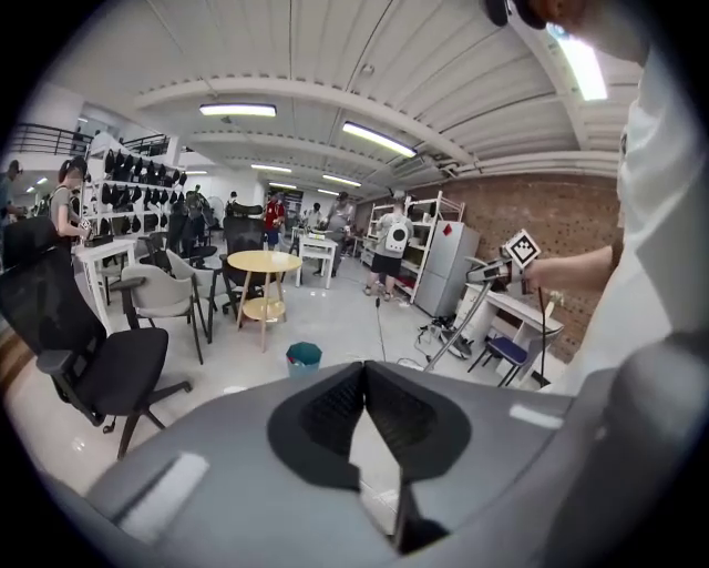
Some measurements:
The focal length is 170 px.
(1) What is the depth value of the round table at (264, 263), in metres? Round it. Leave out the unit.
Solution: 1.1
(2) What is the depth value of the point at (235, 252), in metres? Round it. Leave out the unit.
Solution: 1.6
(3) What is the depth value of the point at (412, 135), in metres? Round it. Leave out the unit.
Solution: 2.2
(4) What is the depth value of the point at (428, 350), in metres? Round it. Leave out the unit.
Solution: 1.7
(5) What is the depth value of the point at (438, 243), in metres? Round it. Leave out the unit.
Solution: 2.4
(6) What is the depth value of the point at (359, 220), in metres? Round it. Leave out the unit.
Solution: 6.3
